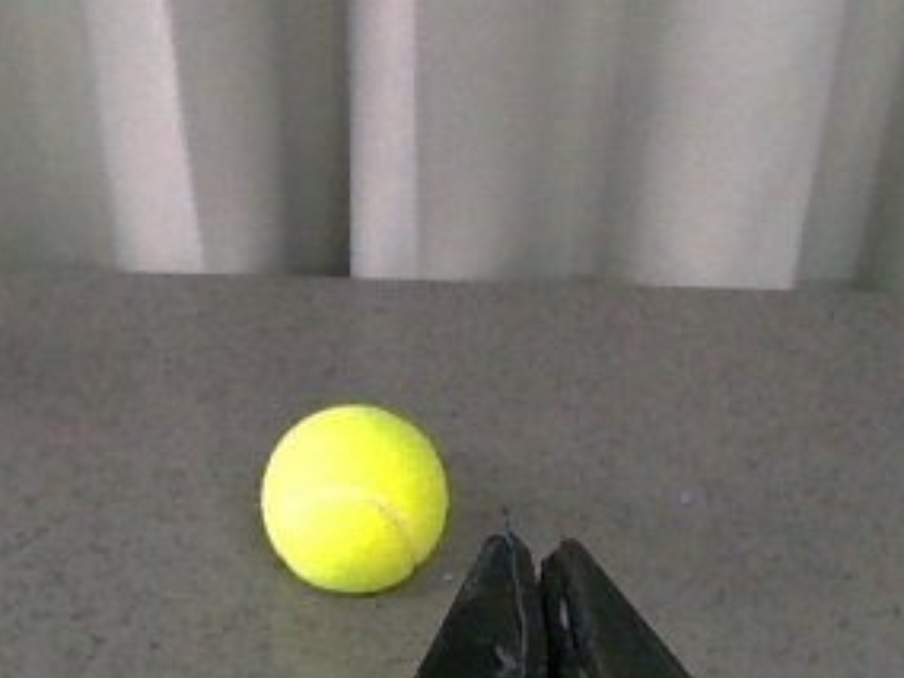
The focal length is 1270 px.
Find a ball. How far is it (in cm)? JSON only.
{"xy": [354, 494], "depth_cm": 43.8}
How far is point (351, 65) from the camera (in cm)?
61.6
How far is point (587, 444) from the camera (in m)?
0.552
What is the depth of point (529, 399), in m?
0.581
